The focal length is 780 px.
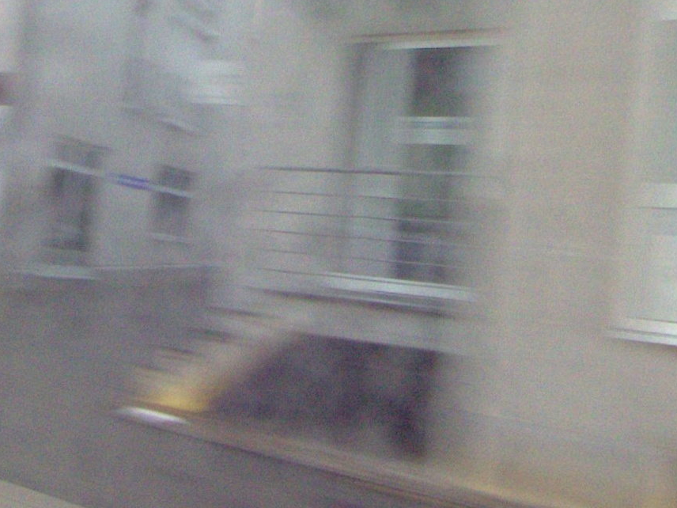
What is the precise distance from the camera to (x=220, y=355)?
636 cm

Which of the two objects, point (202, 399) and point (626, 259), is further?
point (202, 399)

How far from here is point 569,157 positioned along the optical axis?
5209mm

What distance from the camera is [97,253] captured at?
1519cm

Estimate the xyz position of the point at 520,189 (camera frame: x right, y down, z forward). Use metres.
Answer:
(1.16, -0.40, 5.32)

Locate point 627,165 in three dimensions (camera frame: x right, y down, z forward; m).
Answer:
(1.74, -0.51, 5.09)

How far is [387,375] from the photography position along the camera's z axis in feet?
25.6

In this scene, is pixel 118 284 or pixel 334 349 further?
pixel 118 284

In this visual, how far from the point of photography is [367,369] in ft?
25.8

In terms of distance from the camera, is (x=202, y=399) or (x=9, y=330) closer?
(x=202, y=399)

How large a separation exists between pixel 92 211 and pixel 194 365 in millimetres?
9729

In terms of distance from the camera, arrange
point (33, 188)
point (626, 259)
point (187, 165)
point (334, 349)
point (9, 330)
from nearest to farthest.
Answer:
point (626, 259)
point (334, 349)
point (9, 330)
point (33, 188)
point (187, 165)

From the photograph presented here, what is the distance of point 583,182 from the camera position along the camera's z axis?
516cm

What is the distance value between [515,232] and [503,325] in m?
0.59

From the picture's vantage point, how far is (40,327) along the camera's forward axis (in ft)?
31.4

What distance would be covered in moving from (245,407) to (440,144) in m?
3.11

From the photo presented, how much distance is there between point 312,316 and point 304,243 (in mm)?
1944

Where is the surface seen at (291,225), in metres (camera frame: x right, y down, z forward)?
(-0.50, -0.27, 8.05)

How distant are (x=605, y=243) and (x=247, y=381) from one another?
12.1ft

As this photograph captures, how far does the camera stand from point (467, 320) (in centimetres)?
569

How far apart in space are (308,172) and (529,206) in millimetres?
3179

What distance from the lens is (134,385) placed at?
272 inches

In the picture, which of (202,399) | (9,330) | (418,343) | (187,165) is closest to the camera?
(418,343)
